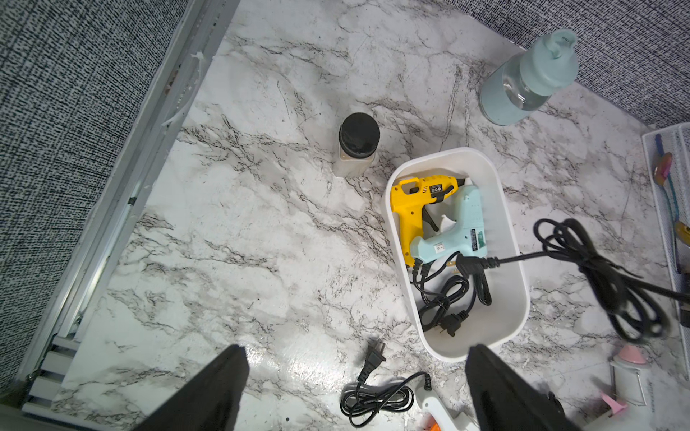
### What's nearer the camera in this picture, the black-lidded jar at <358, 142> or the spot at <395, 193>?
the black-lidded jar at <358, 142>

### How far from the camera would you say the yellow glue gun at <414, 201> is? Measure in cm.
33 cm

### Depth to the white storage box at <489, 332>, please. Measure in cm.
34 cm

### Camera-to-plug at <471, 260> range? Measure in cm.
32 cm

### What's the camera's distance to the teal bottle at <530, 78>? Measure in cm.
31 cm

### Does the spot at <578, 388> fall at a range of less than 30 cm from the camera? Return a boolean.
false

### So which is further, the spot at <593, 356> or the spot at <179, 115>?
the spot at <593, 356>

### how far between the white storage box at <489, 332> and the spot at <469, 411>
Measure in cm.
13 cm

